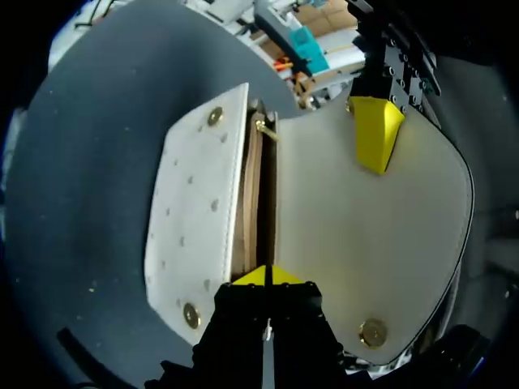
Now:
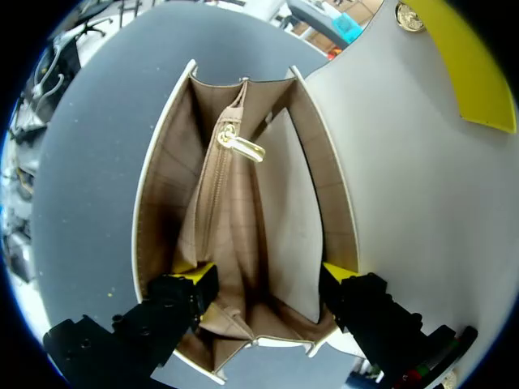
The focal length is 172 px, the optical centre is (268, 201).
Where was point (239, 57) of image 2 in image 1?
[202, 69]
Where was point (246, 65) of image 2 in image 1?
[206, 77]
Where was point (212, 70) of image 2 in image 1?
[179, 81]
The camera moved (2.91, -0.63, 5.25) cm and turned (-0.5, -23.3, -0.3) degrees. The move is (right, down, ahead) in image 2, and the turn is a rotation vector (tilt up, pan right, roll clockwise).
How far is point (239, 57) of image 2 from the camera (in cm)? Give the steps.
In image 1: (202, 69)
Lens distortion: too large to triangulate
Depth: about 22.0 cm
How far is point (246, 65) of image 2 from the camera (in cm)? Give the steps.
In image 1: (206, 77)
Lens distortion: too large to triangulate
Depth: about 22.6 cm
